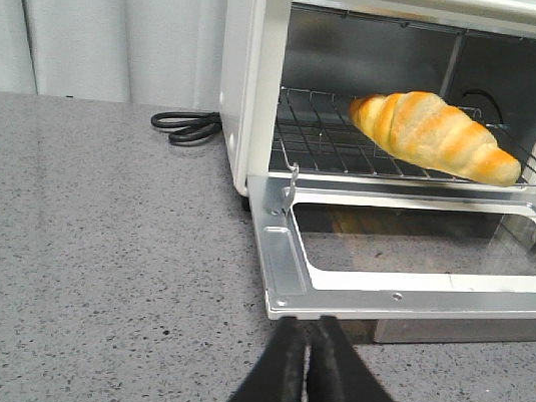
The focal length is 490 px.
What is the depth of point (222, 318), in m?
0.318
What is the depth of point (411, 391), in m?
0.292
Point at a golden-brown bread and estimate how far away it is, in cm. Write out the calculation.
Location: (422, 130)
Opposite edges: (352, 102), (519, 164)
Size in the image = √((519 - 352)² + (164 - 102)²) = 178 px
Actual size ≈ 15.0 cm
Distance from the camera = focal length · actual size / size in the image = 490 · 15.0 / 178 = 41.3 cm
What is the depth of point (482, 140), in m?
0.386
